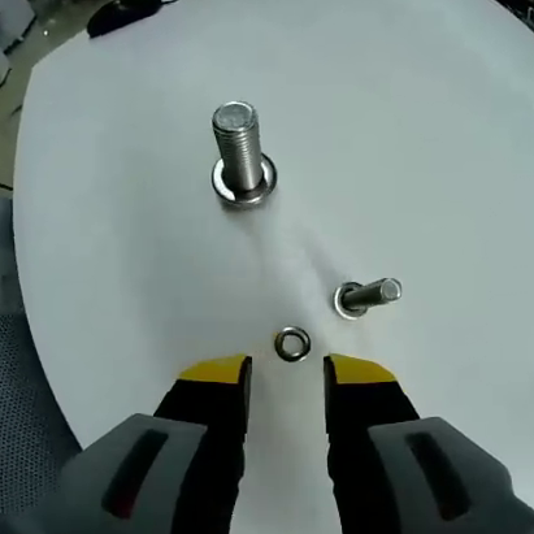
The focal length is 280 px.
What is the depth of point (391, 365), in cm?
13.5
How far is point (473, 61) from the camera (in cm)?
23.0
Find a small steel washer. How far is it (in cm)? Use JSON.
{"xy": [292, 356], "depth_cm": 13.7}
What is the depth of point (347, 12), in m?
0.243
